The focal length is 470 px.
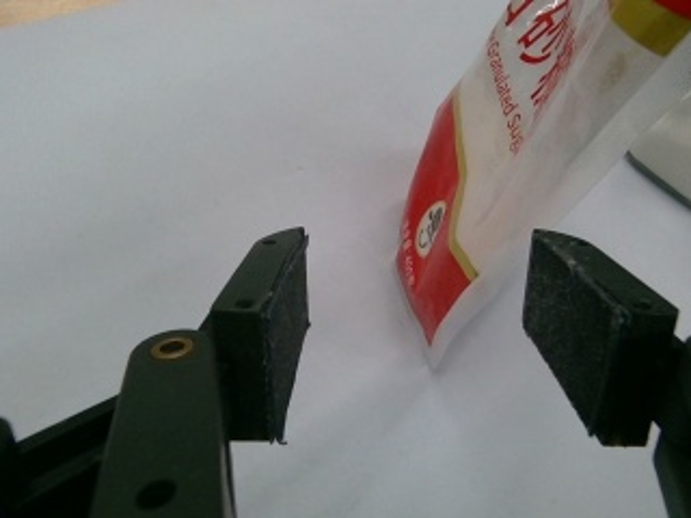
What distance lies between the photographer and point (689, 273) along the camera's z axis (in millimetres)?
240

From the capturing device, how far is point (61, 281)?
0.604ft

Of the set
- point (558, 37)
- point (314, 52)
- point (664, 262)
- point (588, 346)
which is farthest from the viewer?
point (314, 52)

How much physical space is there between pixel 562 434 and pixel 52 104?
0.272 meters

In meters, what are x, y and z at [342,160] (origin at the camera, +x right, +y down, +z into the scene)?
(-0.001, -0.050, 0.240)

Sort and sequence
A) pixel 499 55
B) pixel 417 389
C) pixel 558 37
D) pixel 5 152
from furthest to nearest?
pixel 5 152 > pixel 417 389 > pixel 499 55 > pixel 558 37

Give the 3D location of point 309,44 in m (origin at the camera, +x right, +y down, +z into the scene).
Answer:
(-0.022, -0.132, 0.290)

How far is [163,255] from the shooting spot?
0.196 meters

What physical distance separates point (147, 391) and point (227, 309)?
17 mm

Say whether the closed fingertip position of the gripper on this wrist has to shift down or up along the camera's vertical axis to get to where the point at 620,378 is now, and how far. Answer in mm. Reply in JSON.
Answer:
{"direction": "down", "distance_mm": 18}

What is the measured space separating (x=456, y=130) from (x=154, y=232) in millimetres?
130

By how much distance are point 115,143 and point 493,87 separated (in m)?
0.171

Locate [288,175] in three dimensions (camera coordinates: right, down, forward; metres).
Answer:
(-0.027, -0.040, 0.229)

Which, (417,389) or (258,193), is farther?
(258,193)

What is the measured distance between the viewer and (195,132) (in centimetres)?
23.5

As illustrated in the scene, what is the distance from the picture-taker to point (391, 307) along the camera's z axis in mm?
198

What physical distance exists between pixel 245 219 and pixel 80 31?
15.3 centimetres

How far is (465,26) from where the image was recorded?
1.100 feet

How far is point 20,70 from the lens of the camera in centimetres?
23.9

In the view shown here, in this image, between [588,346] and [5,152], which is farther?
[5,152]

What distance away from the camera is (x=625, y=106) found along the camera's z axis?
90 mm

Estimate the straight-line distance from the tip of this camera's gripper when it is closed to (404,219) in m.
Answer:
0.090

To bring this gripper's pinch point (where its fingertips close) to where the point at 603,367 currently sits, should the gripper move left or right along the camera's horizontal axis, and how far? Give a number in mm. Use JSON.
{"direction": "right", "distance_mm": 27}

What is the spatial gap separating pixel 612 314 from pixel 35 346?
0.182 meters

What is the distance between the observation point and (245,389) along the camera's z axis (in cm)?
7.7

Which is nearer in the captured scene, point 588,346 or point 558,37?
point 588,346

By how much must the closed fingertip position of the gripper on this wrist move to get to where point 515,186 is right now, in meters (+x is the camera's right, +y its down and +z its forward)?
(0.028, -0.021, 0.008)
